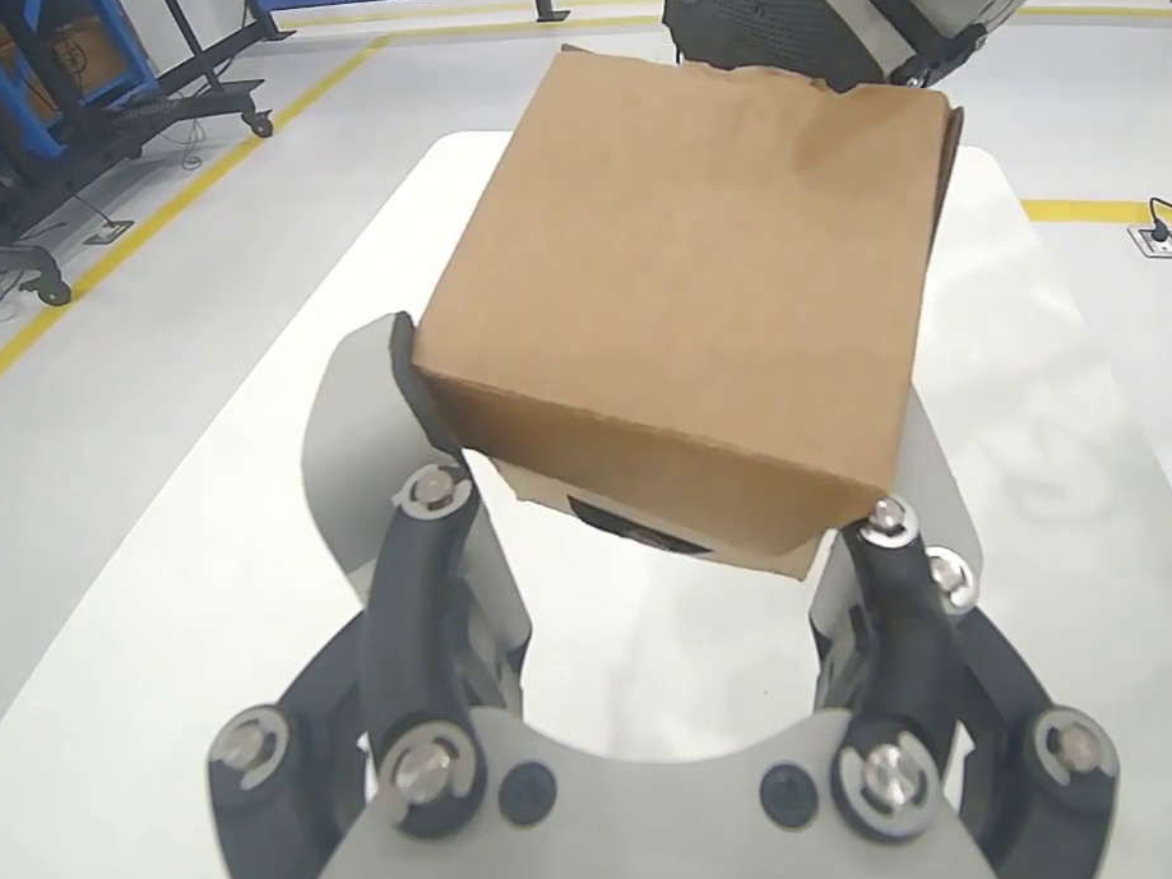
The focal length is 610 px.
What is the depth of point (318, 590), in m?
0.31
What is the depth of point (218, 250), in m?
1.71
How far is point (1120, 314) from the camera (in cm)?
127.5
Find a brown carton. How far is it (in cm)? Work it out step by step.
Location: (671, 323)
Endpoints: (453, 257), (915, 343)
Span in pixels = sqrt((915 - 453)^2 + (343 - 257)^2) = 470 px
Real span ≈ 8.0 cm
Distance from the camera = focal length * real span / span in pixels = 610 * 8.0 / 470 = 10.4 cm
